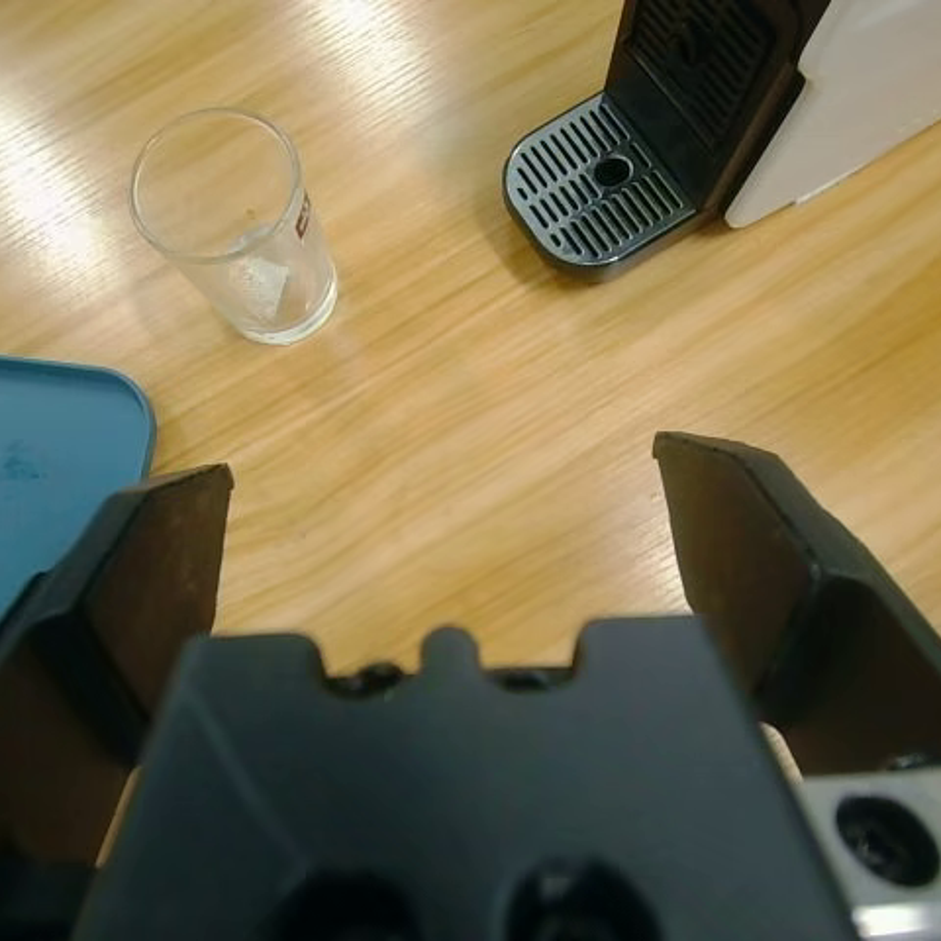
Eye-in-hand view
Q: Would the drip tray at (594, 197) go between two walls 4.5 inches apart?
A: yep
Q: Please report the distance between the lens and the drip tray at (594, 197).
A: 11.5 inches
